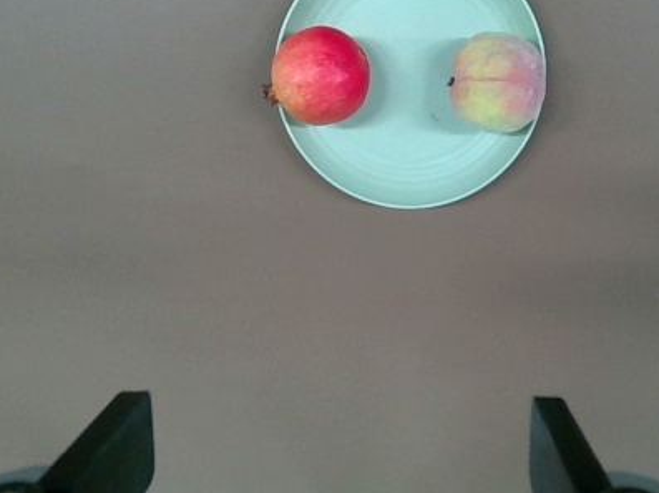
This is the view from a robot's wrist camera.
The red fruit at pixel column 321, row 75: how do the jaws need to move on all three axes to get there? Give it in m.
0.037 m to the left, 0.098 m up, 0.332 m forward
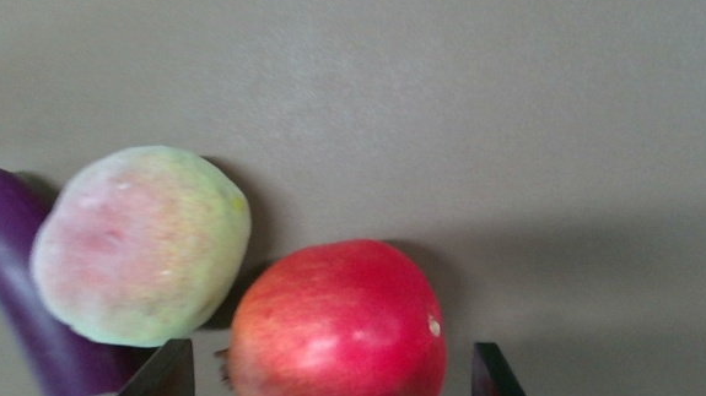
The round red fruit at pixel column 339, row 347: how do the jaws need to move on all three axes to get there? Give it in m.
0.002 m to the right, 0.011 m up, 0.019 m back
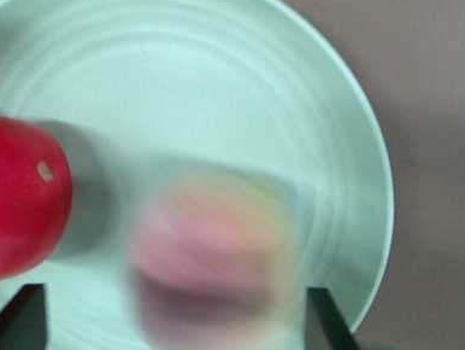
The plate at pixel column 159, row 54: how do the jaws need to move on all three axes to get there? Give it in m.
0.012 m to the left, 0.088 m up, 0.065 m forward
